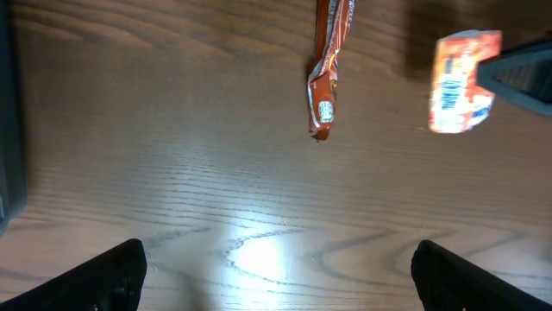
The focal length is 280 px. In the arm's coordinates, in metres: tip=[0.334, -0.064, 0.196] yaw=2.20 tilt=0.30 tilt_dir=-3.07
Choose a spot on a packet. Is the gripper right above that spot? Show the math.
Packet: at (461, 103)
Where the gripper would land: (245, 149)
Offset right in the picture ≈ 0.168 m
Offset up in the picture ≈ 0.050 m
Picture right, in the arm's axes = (cos(yaw), sin(yaw)) = (cos(2.20), sin(2.20)) = (-0.589, 0.808)
Picture up, in the arm's axes = (-sin(yaw), cos(yaw)) = (-0.808, -0.589)
Move = offset right * picture right + offset up * picture up = 0.168 * (-0.589, 0.808) + 0.050 * (-0.808, -0.589) = (-0.139, 0.106) m
Target = tip + move = (0.334, -0.064) + (-0.139, 0.106) = (0.195, 0.042) m
Length of the move = sqrt((-0.139)^2 + 0.106^2) = 0.175 m
Lined up (within 0.02 m)? 0.175 >= 0.02, so no
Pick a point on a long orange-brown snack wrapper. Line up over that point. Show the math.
Long orange-brown snack wrapper: at (330, 44)
Where the gripper would land: (245, 149)
Offset right in the picture ≈ 0.074 m
Offset up in the picture ≈ 0.100 m
Picture right, in the arm's axes = (cos(yaw), sin(yaw)) = (cos(2.20), sin(2.20)) = (-0.589, 0.808)
Picture up, in the arm's axes = (-sin(yaw), cos(yaw)) = (-0.808, -0.589)
Move = offset right * picture right + offset up * picture up = 0.074 * (-0.589, 0.808) + 0.100 * (-0.808, -0.589) = (-0.124, 0.001) m
Target = tip + move = (0.334, -0.064) + (-0.124, 0.001) = (0.210, -0.063) m
Length of the move = sqrt((-0.124)^2 + 0.001^2) = 0.124 m
Lined up before the move (within 0.02 m)? 0.124 >= 0.02, so no
